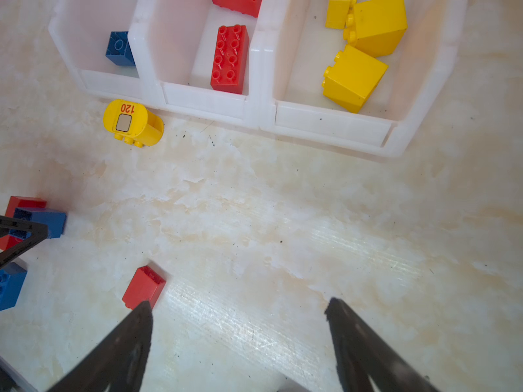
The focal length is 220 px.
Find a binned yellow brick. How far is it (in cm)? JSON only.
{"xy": [355, 74], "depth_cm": 18.8}
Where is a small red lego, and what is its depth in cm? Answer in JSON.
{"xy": [146, 285], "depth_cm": 23.8}
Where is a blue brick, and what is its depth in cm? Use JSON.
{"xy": [50, 217], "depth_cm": 27.7}
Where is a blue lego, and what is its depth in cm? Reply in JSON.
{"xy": [118, 52], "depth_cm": 28.5}
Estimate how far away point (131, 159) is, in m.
0.28
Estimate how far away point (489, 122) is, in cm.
18.7
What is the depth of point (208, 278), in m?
0.24
